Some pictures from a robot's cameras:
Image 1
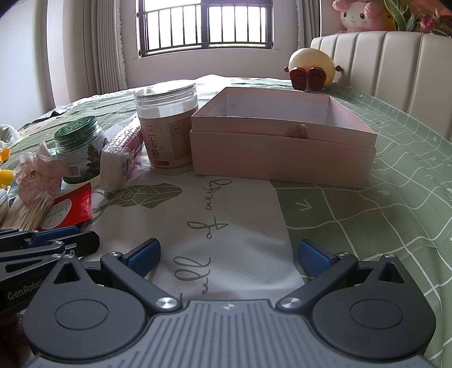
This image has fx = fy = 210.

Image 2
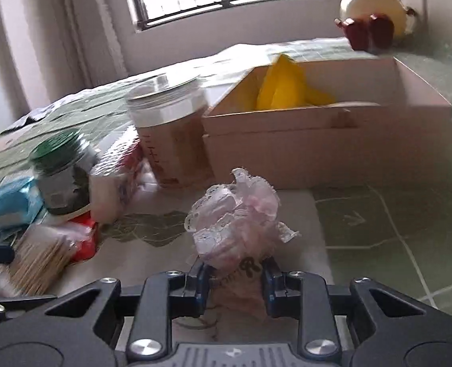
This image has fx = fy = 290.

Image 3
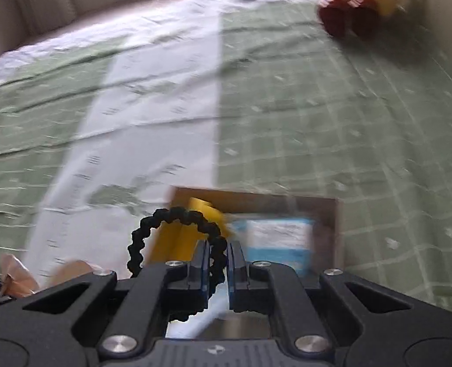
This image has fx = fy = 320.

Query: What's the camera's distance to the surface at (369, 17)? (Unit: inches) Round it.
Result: 24 inches
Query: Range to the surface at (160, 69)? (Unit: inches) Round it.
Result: 29 inches
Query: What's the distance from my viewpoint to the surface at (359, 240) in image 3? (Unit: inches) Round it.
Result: 14 inches
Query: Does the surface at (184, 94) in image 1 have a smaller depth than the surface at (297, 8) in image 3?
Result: Yes
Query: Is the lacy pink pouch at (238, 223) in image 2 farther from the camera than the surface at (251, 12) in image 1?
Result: No
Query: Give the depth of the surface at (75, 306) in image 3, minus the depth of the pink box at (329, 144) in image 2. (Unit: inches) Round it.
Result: -5 inches
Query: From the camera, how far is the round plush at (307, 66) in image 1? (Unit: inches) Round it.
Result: 29 inches
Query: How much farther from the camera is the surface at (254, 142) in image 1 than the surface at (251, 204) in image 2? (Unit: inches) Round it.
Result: 3 inches
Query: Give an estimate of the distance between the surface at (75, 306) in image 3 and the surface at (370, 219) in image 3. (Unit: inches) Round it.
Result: 15 inches
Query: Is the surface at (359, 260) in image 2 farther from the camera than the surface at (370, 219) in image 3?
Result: No
